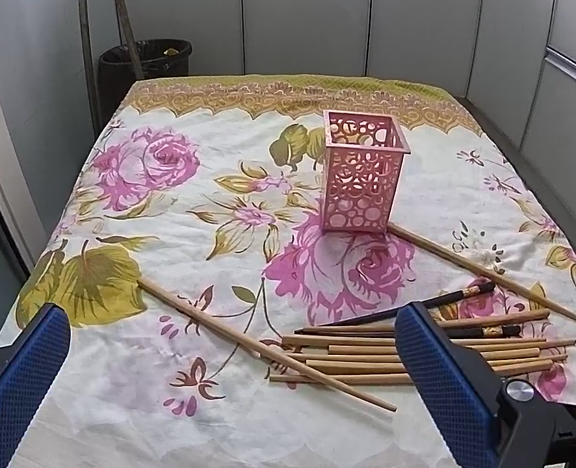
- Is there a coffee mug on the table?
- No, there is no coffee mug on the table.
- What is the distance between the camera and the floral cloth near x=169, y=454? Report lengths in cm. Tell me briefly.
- Close to 22.7 centimeters.
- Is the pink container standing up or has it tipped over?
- The pink container is standing upright.
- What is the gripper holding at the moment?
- The gripper doesn't appear to be holding anything, as its fingers are spread apart.
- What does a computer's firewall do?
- Blocks unwanted network traffic
